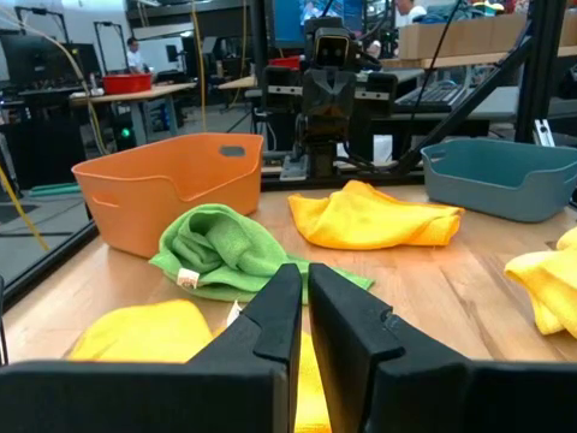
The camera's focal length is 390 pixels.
Operator: The spot at pixel column 45, row 292 and the spot at pixel column 308, row 219: which one is nearer to the camera?
Robot: The spot at pixel column 45, row 292, it seems.
Operator: Looking at this photo, is the spot at pixel column 518, row 108 farther from the camera than the spot at pixel column 220, row 220? Return a boolean.
Robot: True
Operator: In this picture, how far from the camera is the spot at pixel column 16, row 303?
Robot: Around 44 cm.
